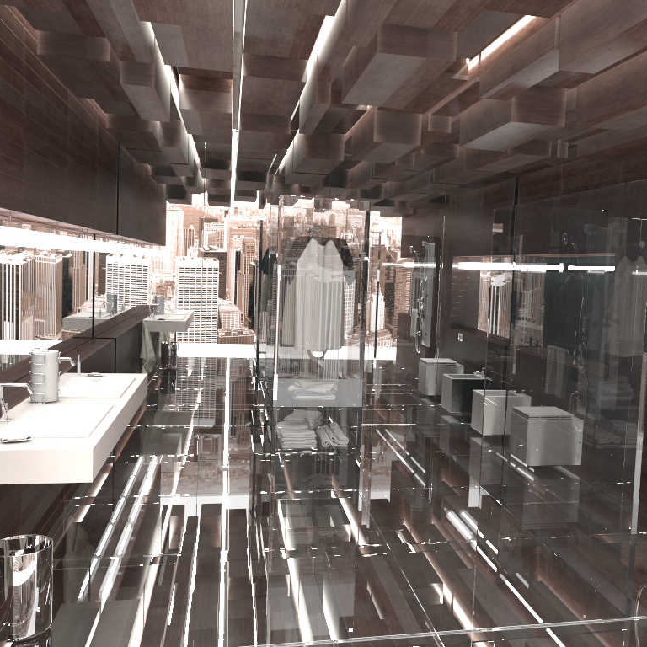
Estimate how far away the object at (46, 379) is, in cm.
368.8
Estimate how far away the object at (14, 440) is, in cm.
289.2
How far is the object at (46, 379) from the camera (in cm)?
369.2
